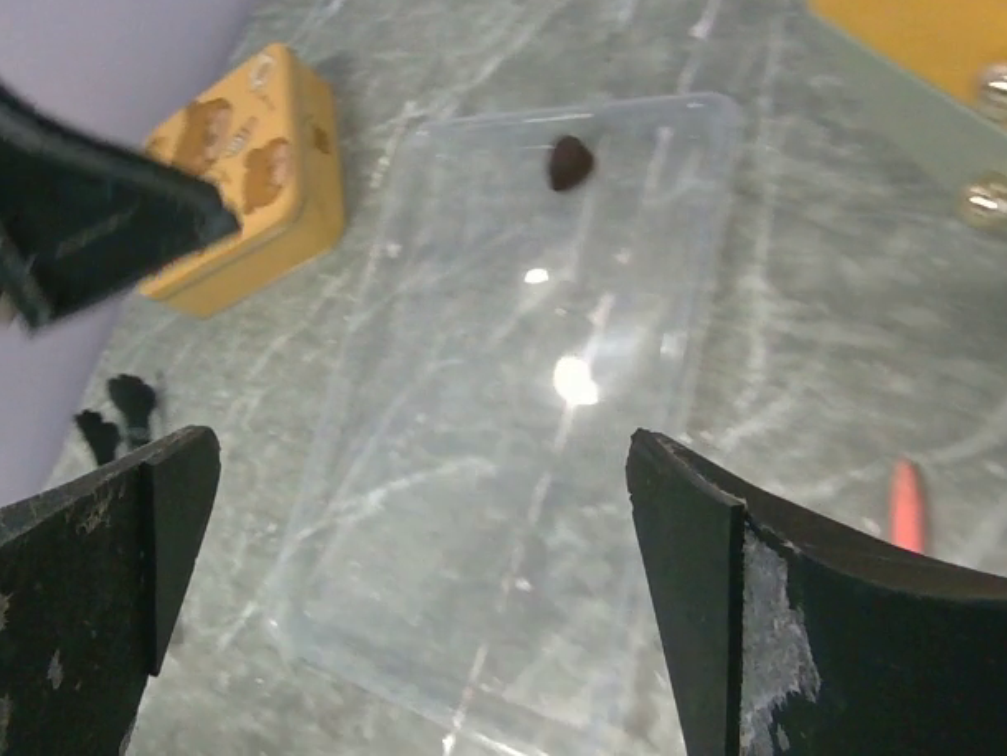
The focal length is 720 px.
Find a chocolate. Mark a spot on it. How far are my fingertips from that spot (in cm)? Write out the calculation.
Where the fingertips would meet: pixel (421, 446), depth ≈ 14.9 cm
Chocolate: pixel (568, 162), depth ≈ 45.3 cm
Ahead = object depth - fingertip depth = 45.3 - 14.9 = 30.4 cm
Right of the fingertips ≈ 8.2 cm
Down from the fingertips ≈ -14.2 cm
Straight-line distance = sqrt(ahead^2 + right^2 + down^2) = sqrt(30.4^2 + 8.2^2 + (-14.2)^2) = 34.5 cm
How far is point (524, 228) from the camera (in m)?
0.477
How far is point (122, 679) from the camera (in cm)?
10.8
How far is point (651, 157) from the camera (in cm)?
44.2
